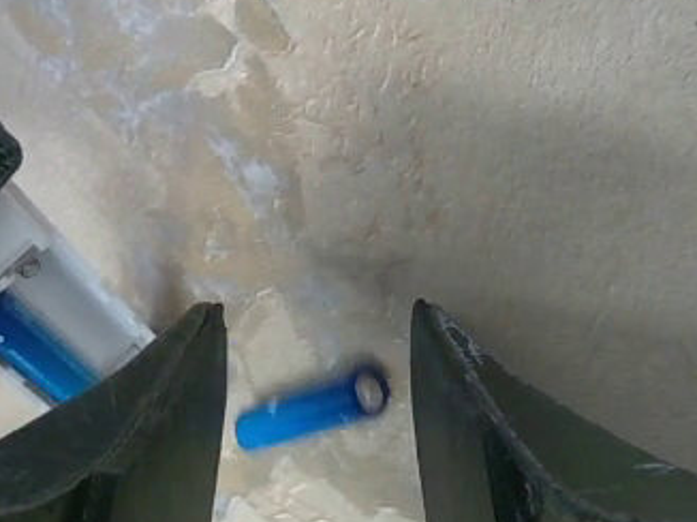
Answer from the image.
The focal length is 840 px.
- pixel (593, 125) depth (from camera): 122 millimeters
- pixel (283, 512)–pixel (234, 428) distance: 27 millimeters
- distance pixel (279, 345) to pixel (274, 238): 26 millimeters
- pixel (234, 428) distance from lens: 196 millimeters
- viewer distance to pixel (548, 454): 84 millimeters
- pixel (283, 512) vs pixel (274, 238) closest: pixel (274, 238)
